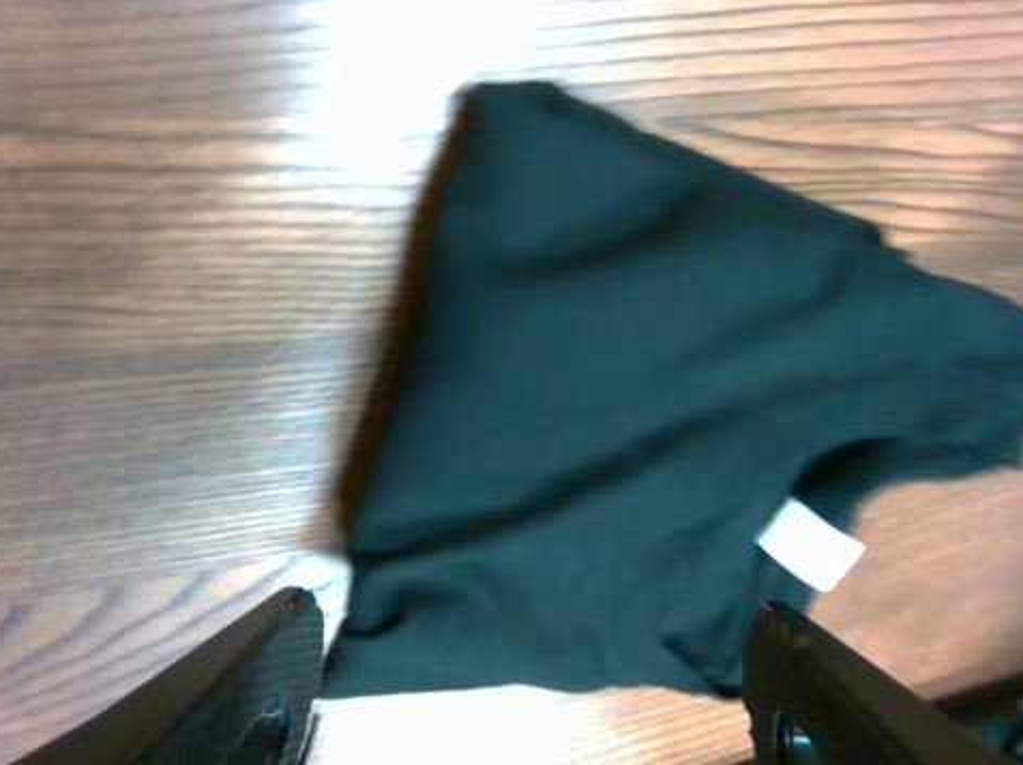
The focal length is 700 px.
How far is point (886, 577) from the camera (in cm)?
40.4
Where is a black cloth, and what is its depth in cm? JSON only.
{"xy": [691, 358], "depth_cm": 24.3}
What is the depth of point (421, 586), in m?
0.239
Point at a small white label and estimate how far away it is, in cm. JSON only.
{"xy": [805, 543], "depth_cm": 28.7}
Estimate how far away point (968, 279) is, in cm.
33.4
